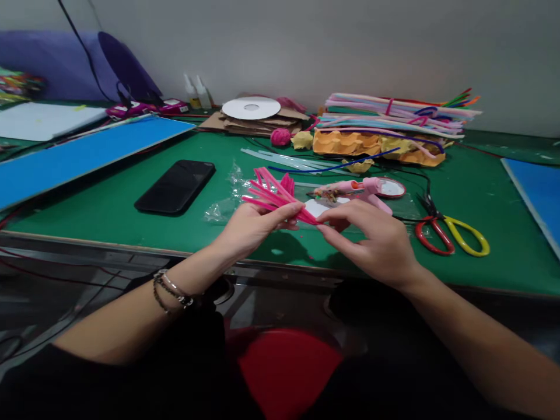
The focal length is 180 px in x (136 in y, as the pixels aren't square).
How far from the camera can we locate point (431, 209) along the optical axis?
331mm

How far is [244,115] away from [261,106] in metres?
0.065

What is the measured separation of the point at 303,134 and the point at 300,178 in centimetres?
14.6

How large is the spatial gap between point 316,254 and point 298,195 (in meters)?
0.148

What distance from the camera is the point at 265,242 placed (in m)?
0.282

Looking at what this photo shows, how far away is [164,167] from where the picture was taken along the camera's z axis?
0.363m

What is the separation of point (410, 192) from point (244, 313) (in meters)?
0.873

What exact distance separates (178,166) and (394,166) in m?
0.467

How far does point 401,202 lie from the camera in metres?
0.350

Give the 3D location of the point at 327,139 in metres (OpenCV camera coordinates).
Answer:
(0.108, -0.212, 0.421)

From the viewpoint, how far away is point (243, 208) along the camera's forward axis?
0.686 ft

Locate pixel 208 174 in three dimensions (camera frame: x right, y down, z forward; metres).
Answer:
(-0.140, -0.092, 0.358)

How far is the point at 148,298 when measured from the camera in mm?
174

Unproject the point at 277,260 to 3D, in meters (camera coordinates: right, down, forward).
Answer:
(-0.003, 0.095, 0.262)

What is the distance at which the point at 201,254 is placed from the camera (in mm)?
191

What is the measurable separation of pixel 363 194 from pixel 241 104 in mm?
452

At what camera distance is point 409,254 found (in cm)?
16.0

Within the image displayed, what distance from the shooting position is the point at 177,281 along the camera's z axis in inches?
7.15
